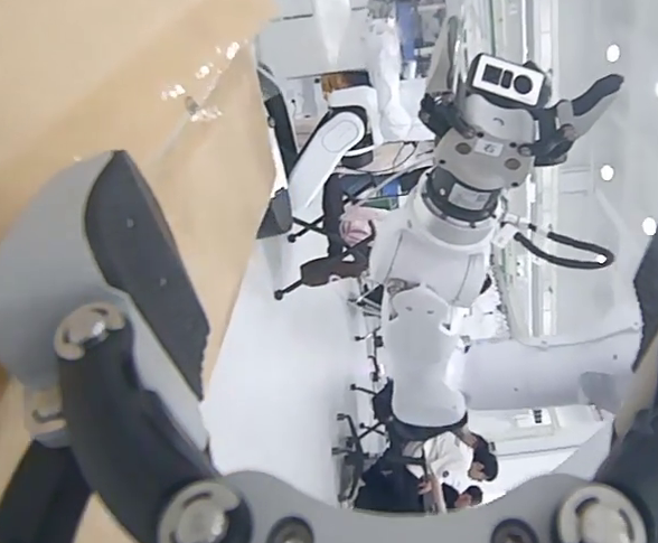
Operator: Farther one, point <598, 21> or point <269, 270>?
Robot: point <598, 21>
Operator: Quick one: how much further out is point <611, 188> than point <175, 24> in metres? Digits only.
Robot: 7.72
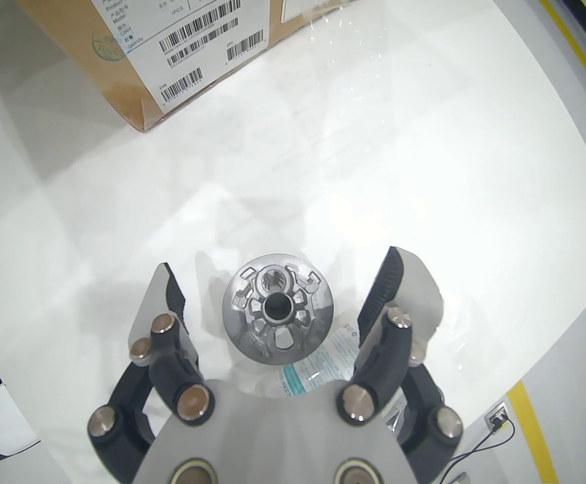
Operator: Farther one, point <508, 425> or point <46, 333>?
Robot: point <508, 425>
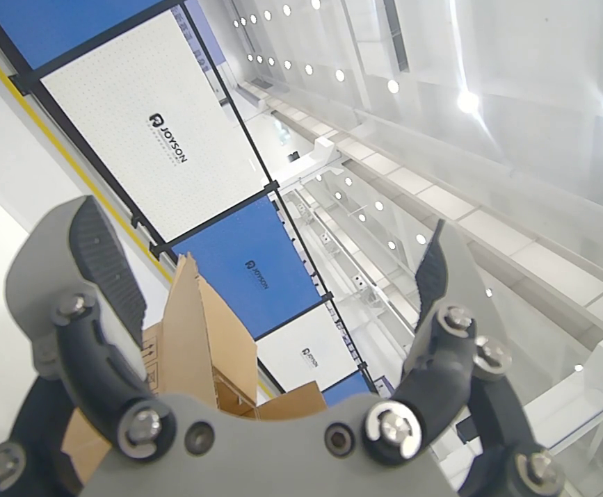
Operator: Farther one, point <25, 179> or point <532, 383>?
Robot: point <532, 383>
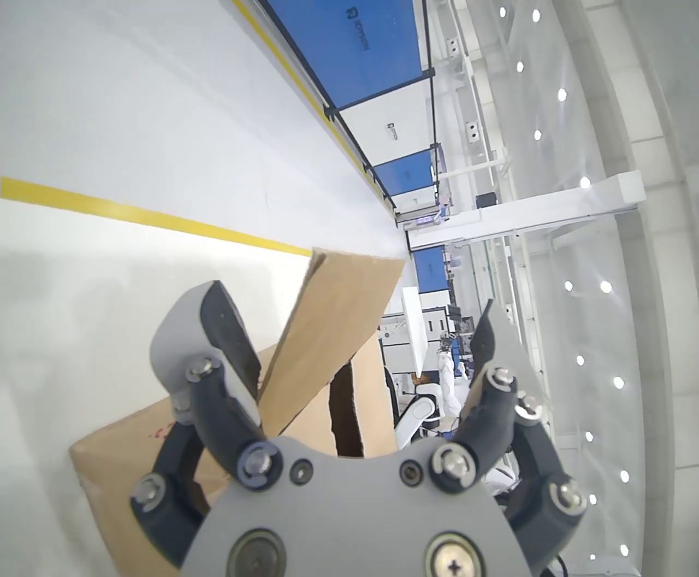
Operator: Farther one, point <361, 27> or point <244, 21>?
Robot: point <361, 27>
